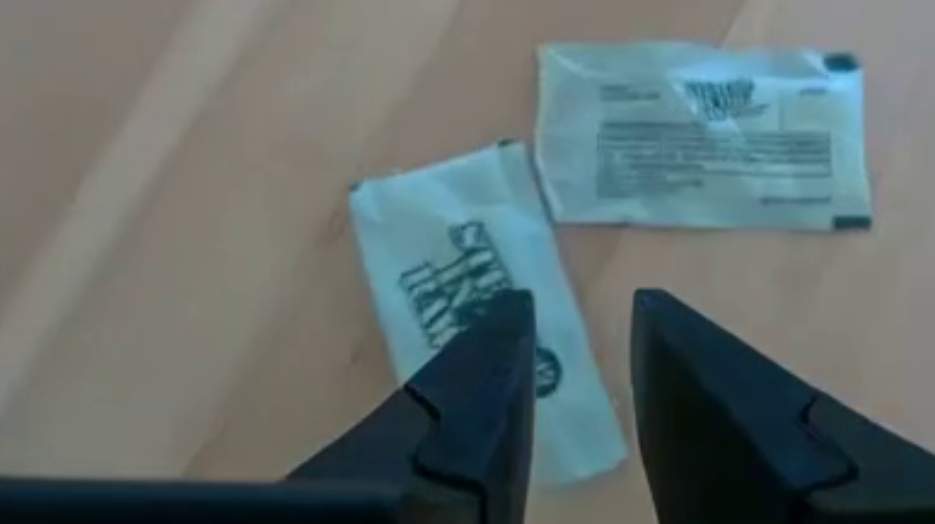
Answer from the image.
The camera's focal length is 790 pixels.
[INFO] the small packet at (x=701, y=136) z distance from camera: 144mm.
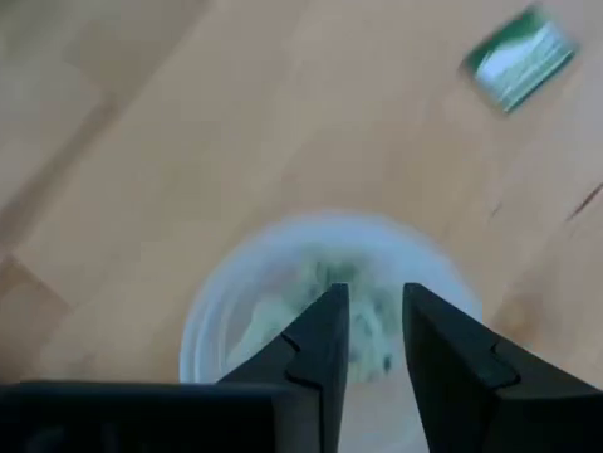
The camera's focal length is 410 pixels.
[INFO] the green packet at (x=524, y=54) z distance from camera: 230mm.
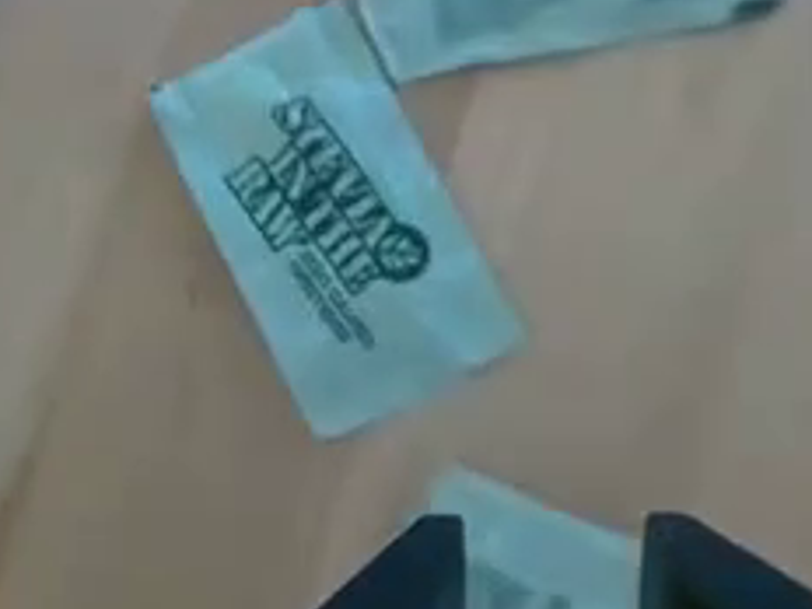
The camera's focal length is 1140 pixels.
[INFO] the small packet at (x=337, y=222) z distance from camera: 168mm.
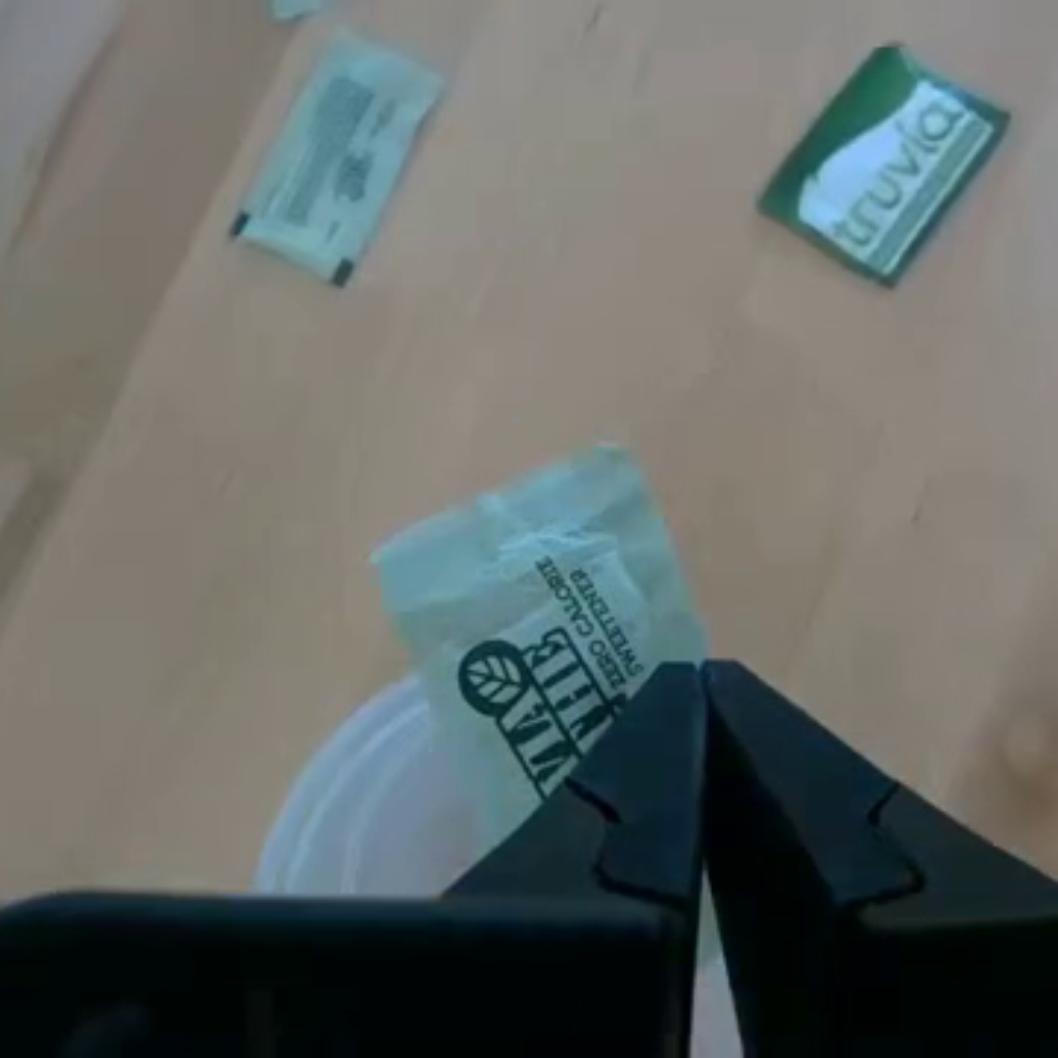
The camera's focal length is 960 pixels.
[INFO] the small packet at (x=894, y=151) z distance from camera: 237mm.
